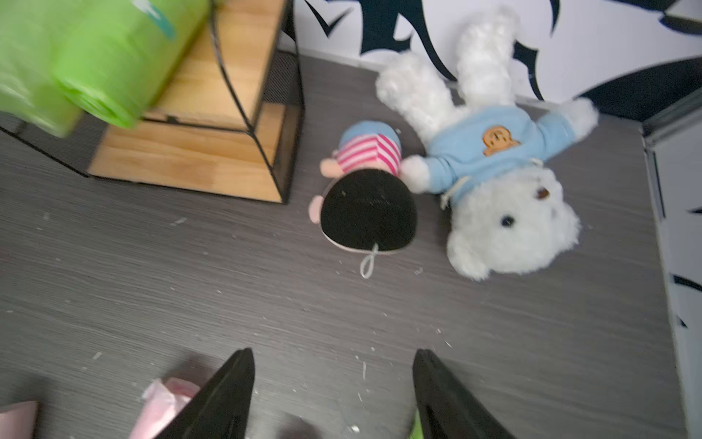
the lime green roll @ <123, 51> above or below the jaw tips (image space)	above
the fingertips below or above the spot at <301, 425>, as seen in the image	above
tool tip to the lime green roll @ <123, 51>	22.6 cm
